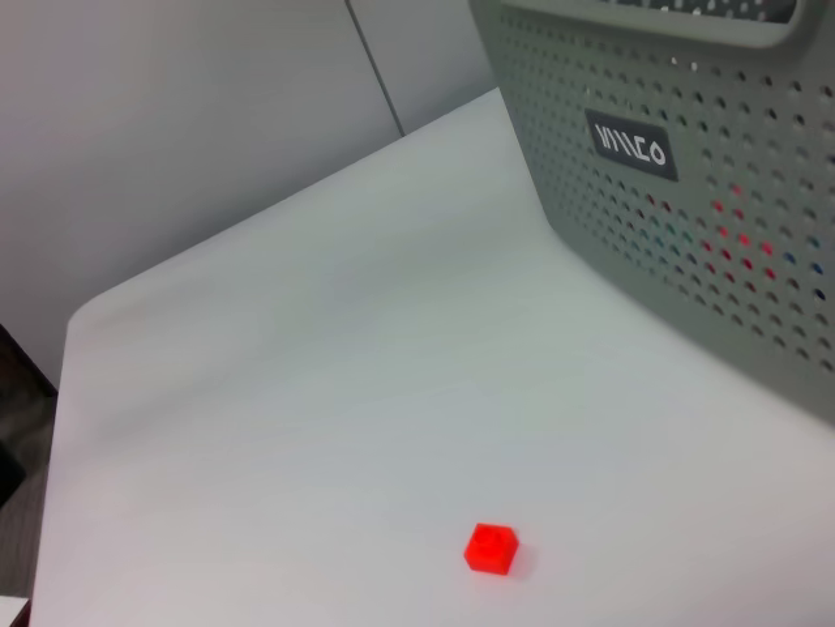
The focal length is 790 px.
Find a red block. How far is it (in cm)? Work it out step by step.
Position in the image: (491, 549)
Endpoints: (466, 544), (517, 553)
Apparent size = sqrt((517 - 466)**2 + (553 - 544)**2) = 52 px
Physical size ~ 2.0 cm
Distance = focal length * physical size / apparent size = 790 * 2.0 / 52 = 30.4 cm
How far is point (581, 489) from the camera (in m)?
0.318
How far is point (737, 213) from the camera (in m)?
0.267
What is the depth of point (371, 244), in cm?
55.3
